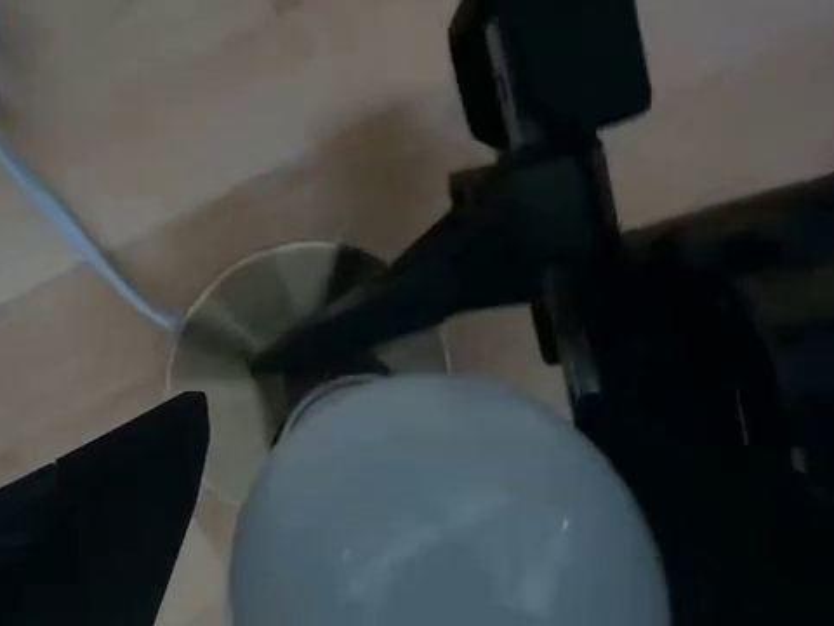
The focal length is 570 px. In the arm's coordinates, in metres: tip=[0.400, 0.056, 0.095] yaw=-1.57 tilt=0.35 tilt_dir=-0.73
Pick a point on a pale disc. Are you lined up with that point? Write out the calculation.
Pale disc: at (268, 293)
Where the gripper would land: (303, 339)
Error right in the picture: about -0.013 m
Error up in the picture: about 0.017 m
Picture right, in the arm's axes = (cos(yaw), sin(yaw)) = (cos(-1.57), sin(-1.57)) = (0.001, -1.000)
Picture up, in the arm's axes = (-sin(yaw), cos(yaw)) = (1.000, 0.001)
Move = error right * picture right + error up * picture up = -0.013 * (0.001, -1.000) + 0.017 * (1.000, 0.001) = (0.017, 0.013) m
Goal = tip + move = (0.400, 0.056) + (0.017, 0.013) = (0.417, 0.069) m
Distance to move = sqrt(0.017^2 + 0.013^2) = 0.021 m
Lined up (within 0.02 m)? 0.021 >= 0.02, so no
